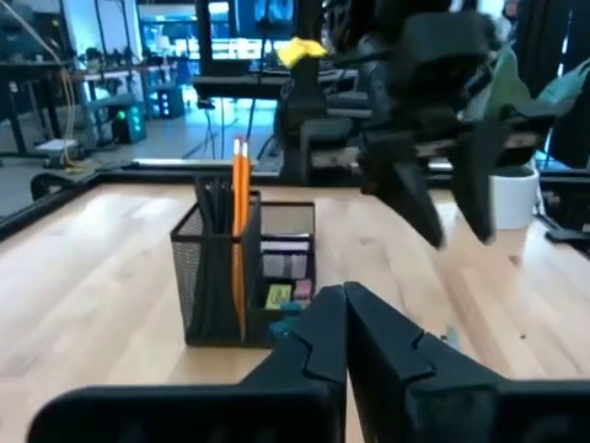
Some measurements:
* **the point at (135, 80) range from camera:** 456.1 cm.
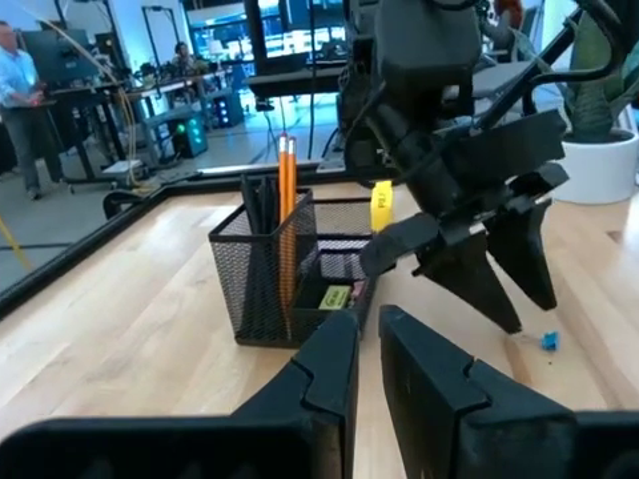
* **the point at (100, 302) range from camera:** 47.0 cm.
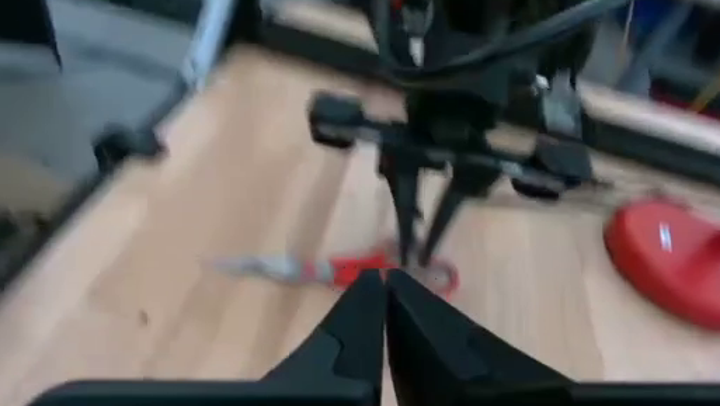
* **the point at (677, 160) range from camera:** 56.5 cm.
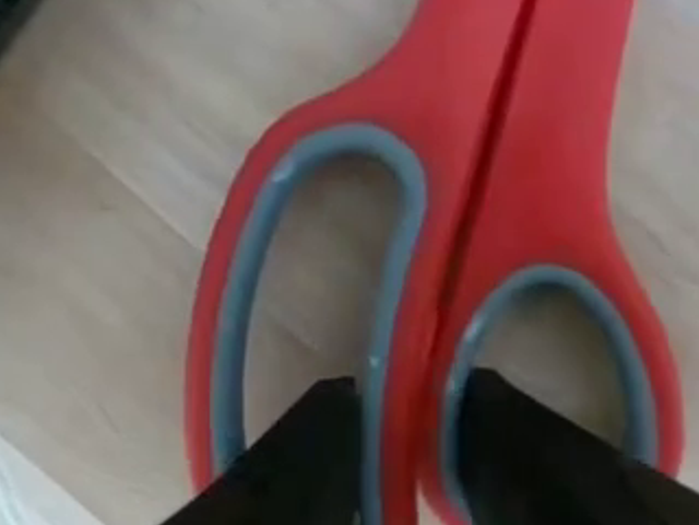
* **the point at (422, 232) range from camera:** 8.7 cm.
